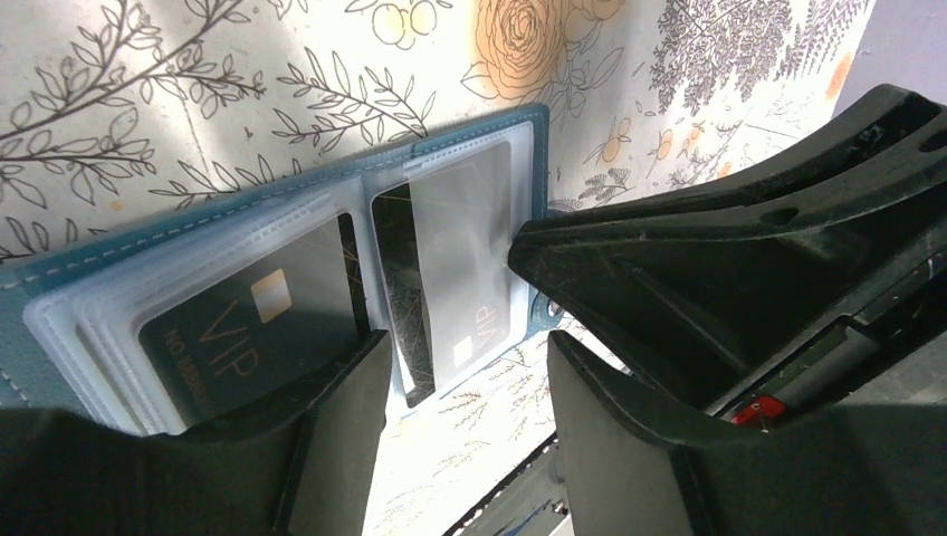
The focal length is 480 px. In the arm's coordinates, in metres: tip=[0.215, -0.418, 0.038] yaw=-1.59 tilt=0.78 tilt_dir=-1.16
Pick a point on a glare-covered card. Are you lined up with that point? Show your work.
Glare-covered card: at (464, 262)
Where the gripper would land if lowered vertically: (428, 303)
Offset right in the image ≈ 0.016 m
Offset up in the image ≈ 0.010 m
Image right, in the arm's axes = (cos(yaw), sin(yaw)) = (cos(-1.59), sin(-1.59)) = (-0.019, -1.000)
Image up, in the arm's axes = (-sin(yaw), cos(yaw)) = (1.000, -0.019)
Move = offset right × image right + offset up × image up = 0.016 × (-0.019, -1.000) + 0.010 × (1.000, -0.019) = (0.010, -0.016) m
Target = tip + move = (0.215, -0.418) + (0.010, -0.016) = (0.225, -0.434) m
Length of the move = √(0.010² + (-0.016)²) = 0.019 m
Lined up (within 0.02 m)? 0.019 < 0.02, so yes
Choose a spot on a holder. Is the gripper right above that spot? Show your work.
Holder: at (335, 240)
Where the gripper would land if lowered vertically: (428, 303)
Offset right in the image ≈ -0.029 m
Offset up in the image ≈ 0.034 m
Image right, in the arm's axes = (cos(yaw), sin(yaw)) = (cos(-1.59), sin(-1.59)) = (-0.019, -1.000)
Image up, in the arm's axes = (-sin(yaw), cos(yaw)) = (1.000, -0.019)
Move = offset right × image right + offset up × image up = -0.029 × (-0.019, -1.000) + 0.034 × (1.000, -0.019) = (0.035, 0.028) m
Target = tip + move = (0.215, -0.418) + (0.035, 0.028) = (0.250, -0.390) m
Length of the move = √(0.035² + 0.028²) = 0.045 m
Lined up (within 0.02 m)? 0.045 ≥ 0.02, so no
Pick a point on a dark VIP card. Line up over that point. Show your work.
Dark VIP card: at (240, 335)
Where the gripper would land if lowered vertically: (428, 303)
Offset right in the image ≈ -0.058 m
Offset up in the image ≈ 0.020 m (measured parallel to the ground, though from here the point appears below the landing spot)
Image right, in the arm's axes = (cos(yaw), sin(yaw)) = (cos(-1.59), sin(-1.59)) = (-0.019, -1.000)
Image up, in the arm's axes = (-sin(yaw), cos(yaw)) = (1.000, -0.019)
Move = offset right × image right + offset up × image up = -0.058 × (-0.019, -1.000) + 0.020 × (1.000, -0.019) = (0.021, 0.058) m
Target = tip + move = (0.215, -0.418) + (0.021, 0.058) = (0.236, -0.360) m
Length of the move = √(0.021² + 0.058²) = 0.062 m
Already lined up (within 0.02 m)? 0.062 ≥ 0.02, so no
